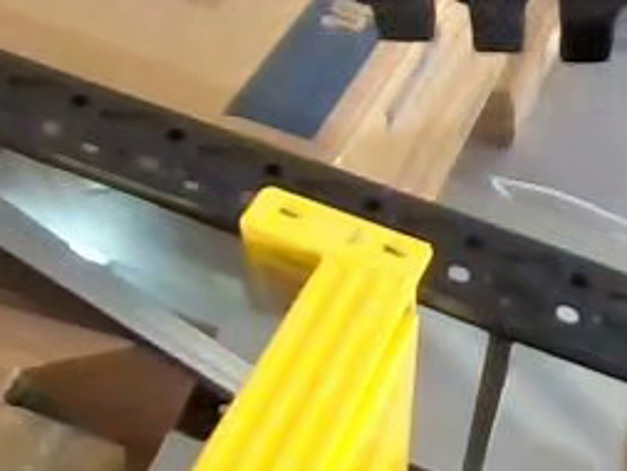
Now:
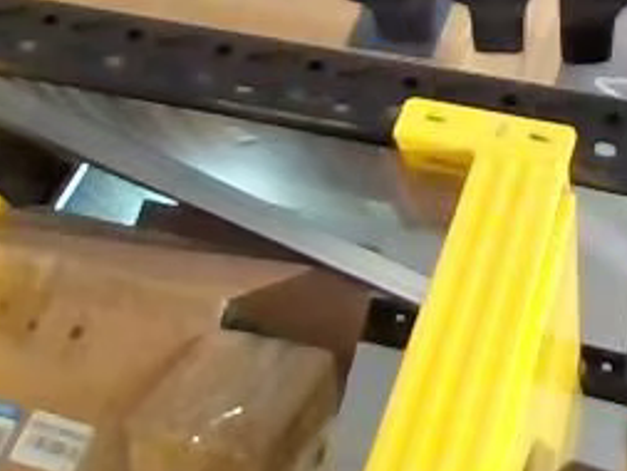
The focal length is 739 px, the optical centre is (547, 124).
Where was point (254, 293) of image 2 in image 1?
[54, 366]
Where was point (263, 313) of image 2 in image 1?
[59, 390]
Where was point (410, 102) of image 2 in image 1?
[266, 192]
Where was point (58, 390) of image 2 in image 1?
out of view
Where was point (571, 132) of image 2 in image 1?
[427, 250]
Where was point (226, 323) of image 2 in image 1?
[12, 397]
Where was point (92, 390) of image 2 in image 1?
out of view
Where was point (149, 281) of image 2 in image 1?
out of view
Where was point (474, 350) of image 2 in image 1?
out of view
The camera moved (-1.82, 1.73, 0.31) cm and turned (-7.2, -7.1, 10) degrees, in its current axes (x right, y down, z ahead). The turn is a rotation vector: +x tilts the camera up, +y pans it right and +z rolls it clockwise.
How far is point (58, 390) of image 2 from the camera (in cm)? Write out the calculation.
Same point in image 1: out of view, so can't triangulate
Depth ≈ 45.2 cm
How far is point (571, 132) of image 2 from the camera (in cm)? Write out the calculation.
Same point in image 1: (427, 250)
Lens distortion: small
Corrected for the turn = (427, 250) rotated by (7.2, 7.1, -10) degrees = (535, 166)
Parallax in x = 535 - 571 = -36 px
Pixels from centre = 535 - 547 = -12 px
Depth = (focal length · move right - pixels from centre · move ahead) / parallax = (739 · (-1.82) - (-12) · 0.31) / (-36) = (-1344.98 - (-3.72)) / (-36) = -1341.26 / (-36) = 37.3 cm
